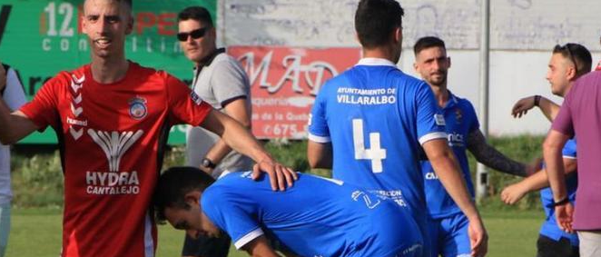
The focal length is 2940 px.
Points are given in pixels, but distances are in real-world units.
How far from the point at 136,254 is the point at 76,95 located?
734mm

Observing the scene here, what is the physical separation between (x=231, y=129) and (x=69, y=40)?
46629mm

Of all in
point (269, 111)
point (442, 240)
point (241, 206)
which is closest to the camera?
point (241, 206)

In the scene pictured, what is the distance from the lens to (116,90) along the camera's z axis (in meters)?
12.7

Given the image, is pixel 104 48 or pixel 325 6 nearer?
pixel 104 48

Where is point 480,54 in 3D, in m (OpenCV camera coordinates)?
(3.50, -1.43, 56.95)

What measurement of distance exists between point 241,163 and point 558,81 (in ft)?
8.01

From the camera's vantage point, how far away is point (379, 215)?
1167cm

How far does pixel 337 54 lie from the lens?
60879 millimetres

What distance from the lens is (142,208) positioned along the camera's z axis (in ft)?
41.8

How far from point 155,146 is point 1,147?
471 cm

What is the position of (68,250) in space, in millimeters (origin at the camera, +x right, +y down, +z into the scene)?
(-1014, 532, 12873)

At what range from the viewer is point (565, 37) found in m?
67.1

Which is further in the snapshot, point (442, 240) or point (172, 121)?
point (442, 240)

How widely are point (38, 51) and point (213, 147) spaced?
137ft

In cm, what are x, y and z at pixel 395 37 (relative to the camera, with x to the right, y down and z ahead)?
(46, -44, 1434)

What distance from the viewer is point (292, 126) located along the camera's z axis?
196 feet

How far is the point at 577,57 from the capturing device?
1901cm

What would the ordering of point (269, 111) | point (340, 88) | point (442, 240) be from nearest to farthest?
point (340, 88)
point (442, 240)
point (269, 111)

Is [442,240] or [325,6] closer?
[442,240]

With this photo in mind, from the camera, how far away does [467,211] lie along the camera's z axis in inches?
548

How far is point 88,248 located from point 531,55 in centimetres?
4784

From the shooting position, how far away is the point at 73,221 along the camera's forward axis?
12788mm
